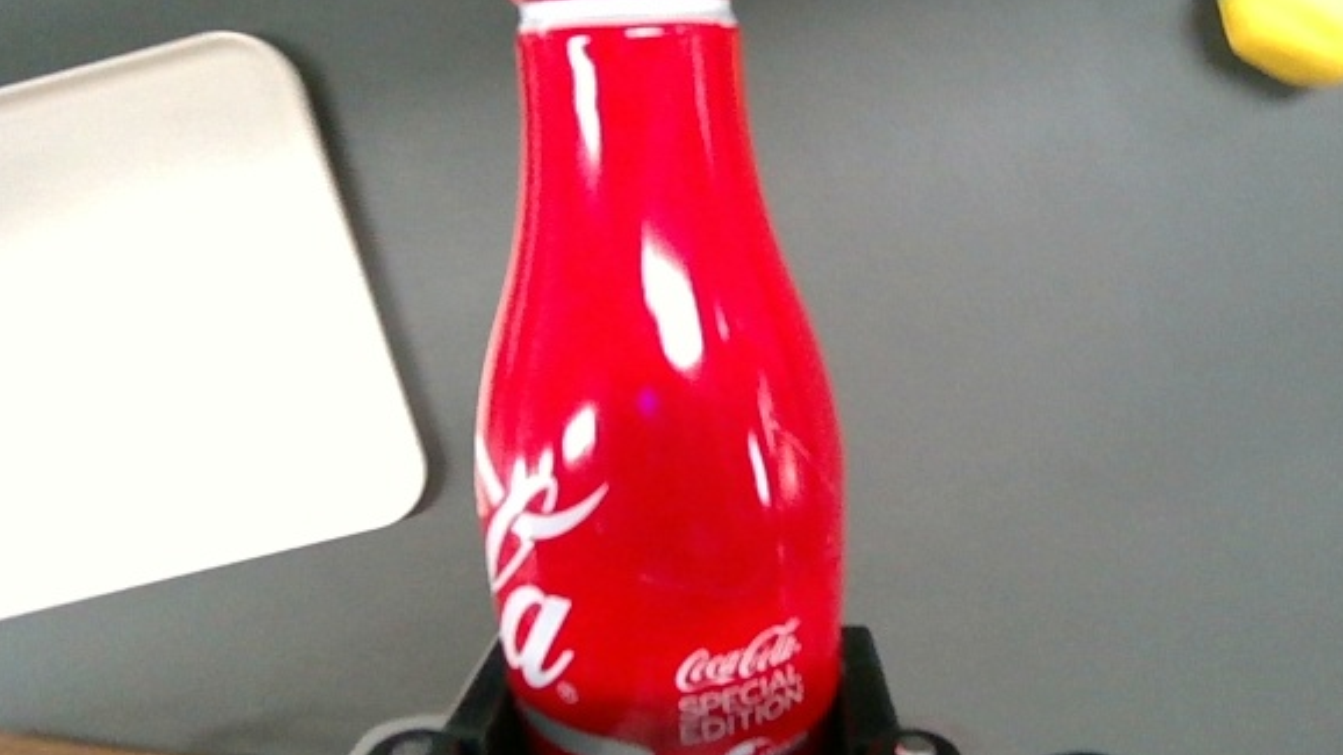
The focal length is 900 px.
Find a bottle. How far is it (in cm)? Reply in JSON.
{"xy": [661, 461], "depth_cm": 10.8}
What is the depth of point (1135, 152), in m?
0.471
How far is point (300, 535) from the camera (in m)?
0.504
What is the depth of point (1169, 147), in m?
0.470
